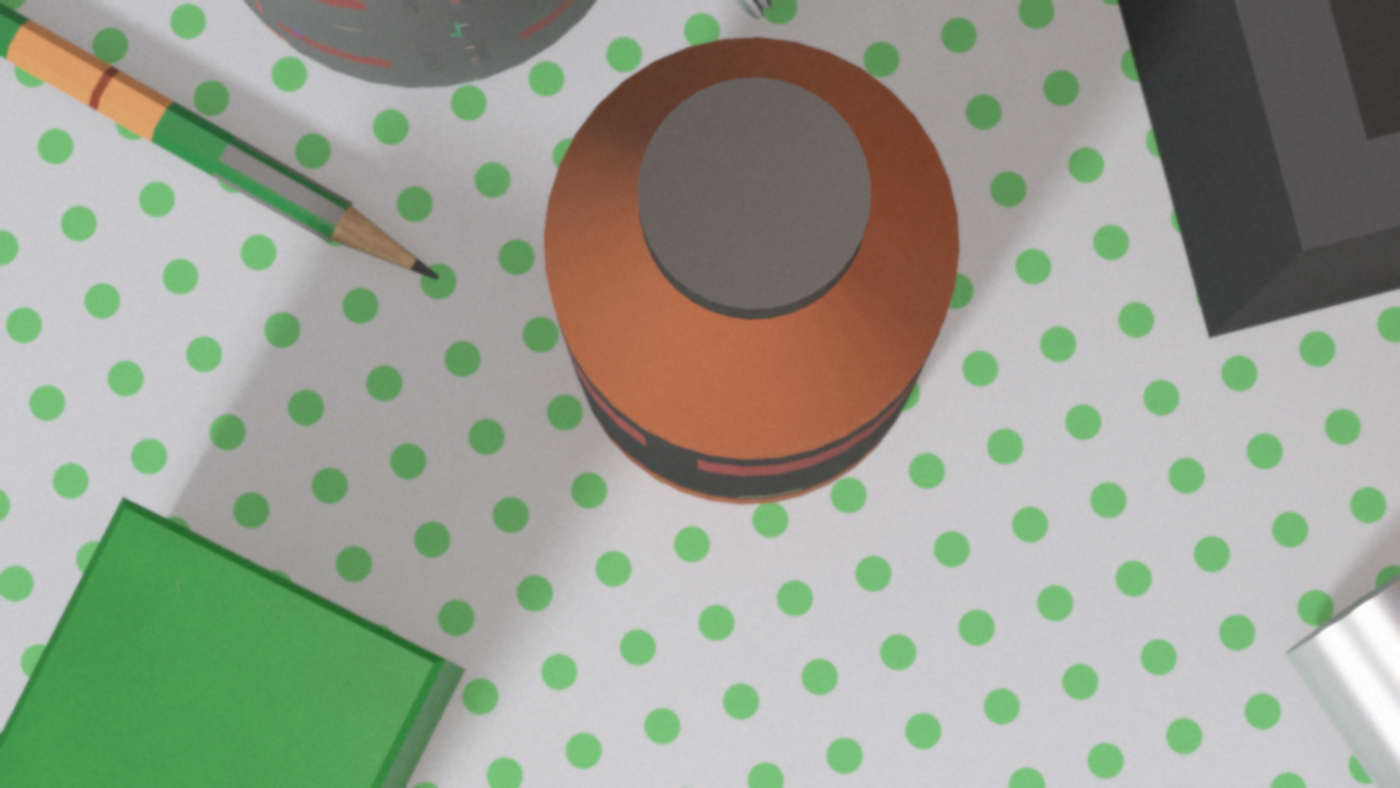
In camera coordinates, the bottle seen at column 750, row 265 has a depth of 56.7 cm.
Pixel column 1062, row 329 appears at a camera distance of 73.6 cm.
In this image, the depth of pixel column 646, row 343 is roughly 60.2 cm.
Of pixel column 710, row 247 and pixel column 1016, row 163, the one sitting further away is pixel column 1016, row 163.
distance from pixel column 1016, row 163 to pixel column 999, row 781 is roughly 10.3 cm
